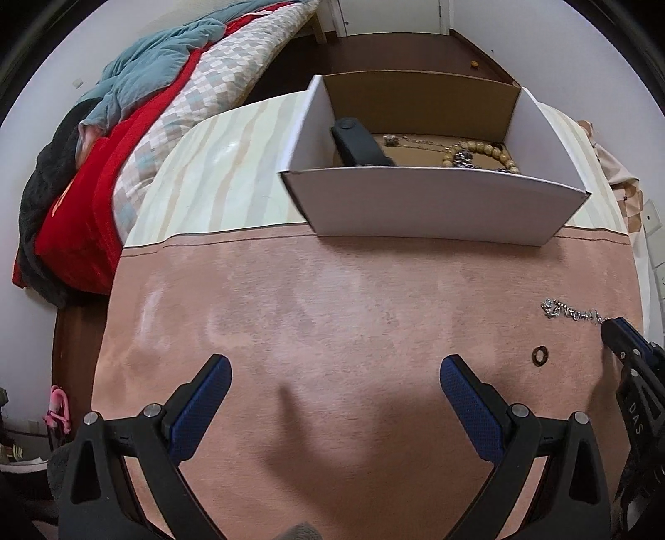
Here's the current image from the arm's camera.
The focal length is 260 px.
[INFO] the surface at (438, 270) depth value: 16.0 centimeters
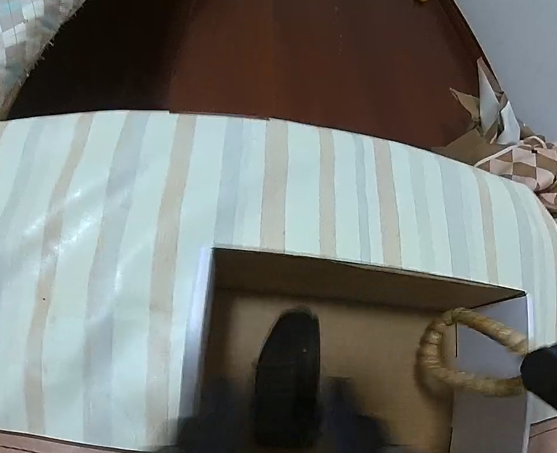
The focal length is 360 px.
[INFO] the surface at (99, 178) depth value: 21.9 centimeters
